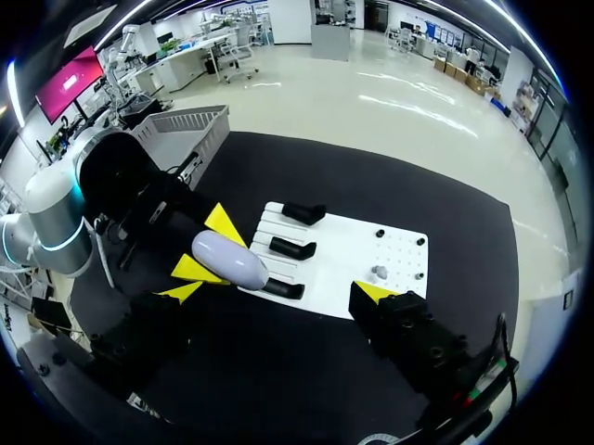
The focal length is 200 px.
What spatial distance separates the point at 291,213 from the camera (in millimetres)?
302

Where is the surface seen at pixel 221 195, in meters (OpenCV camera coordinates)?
(-0.125, -0.042, 0.367)

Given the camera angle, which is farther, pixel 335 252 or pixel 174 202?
pixel 335 252

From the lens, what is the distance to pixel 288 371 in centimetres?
21.3

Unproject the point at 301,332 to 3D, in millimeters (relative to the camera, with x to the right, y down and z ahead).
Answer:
(22, 163, 241)

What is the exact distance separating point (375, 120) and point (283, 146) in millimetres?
1720

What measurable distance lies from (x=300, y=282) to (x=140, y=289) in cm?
30.4

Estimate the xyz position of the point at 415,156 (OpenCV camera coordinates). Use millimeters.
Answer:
(1111, -519, 1364)

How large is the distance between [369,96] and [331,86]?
0.508m

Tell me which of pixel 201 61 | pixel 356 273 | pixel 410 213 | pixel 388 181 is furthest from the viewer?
pixel 201 61

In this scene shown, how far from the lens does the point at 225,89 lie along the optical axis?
2.311 meters

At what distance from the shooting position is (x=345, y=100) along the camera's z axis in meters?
1.863

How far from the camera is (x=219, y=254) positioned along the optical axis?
10.6 centimetres

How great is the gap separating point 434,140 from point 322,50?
272.9cm

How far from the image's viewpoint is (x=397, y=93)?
6.432ft

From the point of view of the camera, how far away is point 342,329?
0.775 ft

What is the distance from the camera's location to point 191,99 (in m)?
2.315

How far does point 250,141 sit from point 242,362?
44.8 centimetres

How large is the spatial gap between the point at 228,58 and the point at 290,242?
3137 mm

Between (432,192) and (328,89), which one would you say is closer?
(432,192)

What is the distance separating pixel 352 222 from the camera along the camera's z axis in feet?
1.018

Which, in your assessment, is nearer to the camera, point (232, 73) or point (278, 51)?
point (232, 73)

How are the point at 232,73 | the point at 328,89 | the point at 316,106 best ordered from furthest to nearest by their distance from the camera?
the point at 232,73
the point at 328,89
the point at 316,106
